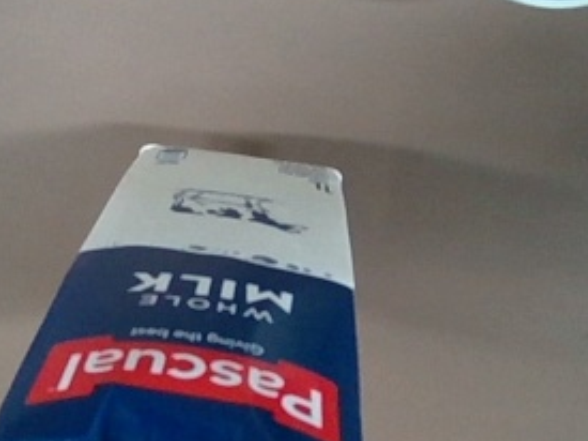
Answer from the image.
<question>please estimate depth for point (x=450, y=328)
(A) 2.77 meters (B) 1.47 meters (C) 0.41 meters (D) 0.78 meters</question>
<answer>C</answer>
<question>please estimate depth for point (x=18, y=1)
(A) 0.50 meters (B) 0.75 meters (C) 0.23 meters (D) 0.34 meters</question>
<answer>D</answer>
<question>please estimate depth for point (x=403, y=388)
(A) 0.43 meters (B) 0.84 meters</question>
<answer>A</answer>
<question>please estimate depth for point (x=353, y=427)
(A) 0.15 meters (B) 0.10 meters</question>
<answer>A</answer>
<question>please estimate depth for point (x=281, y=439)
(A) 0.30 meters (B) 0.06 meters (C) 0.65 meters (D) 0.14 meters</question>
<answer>D</answer>
